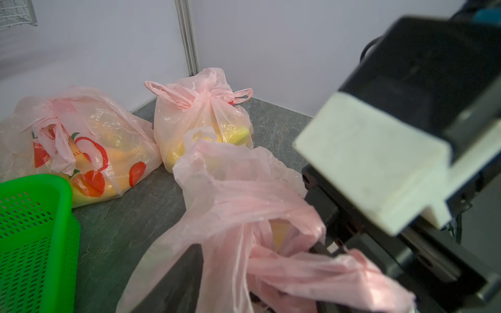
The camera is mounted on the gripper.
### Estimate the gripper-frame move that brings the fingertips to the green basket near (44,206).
Left by 351 mm, then down by 120 mm, then forward by 164 mm.

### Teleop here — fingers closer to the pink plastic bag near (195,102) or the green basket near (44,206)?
The pink plastic bag.

